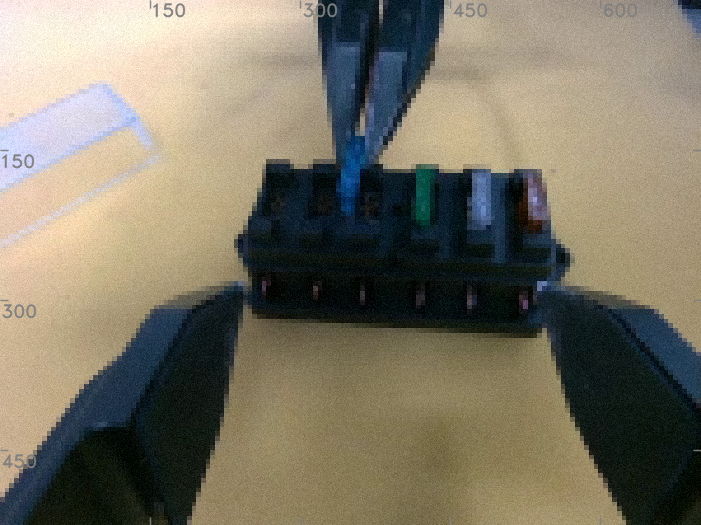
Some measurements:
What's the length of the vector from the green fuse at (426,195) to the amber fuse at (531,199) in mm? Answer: 28 millimetres.
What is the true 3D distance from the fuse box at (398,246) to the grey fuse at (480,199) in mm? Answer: 26 millimetres.
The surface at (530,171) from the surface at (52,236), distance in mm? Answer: 175 millimetres.
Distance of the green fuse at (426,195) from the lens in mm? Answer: 121 millimetres.
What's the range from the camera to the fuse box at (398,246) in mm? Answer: 119 millimetres.
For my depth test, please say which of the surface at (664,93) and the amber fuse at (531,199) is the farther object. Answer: The surface at (664,93).
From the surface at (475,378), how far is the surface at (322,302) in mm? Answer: 51 millimetres.
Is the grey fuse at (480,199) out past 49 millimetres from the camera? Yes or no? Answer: Yes.
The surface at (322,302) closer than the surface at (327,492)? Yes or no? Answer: No.
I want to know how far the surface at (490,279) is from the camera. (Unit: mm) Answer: 118 millimetres.
